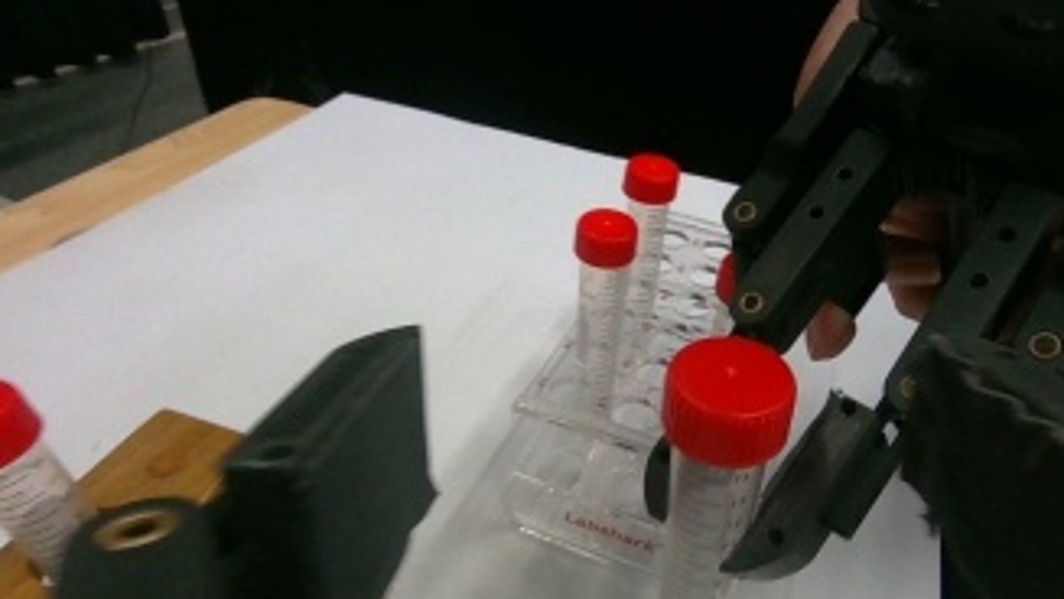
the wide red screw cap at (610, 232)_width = 0.8 inches
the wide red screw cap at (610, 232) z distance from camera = 9.1 inches
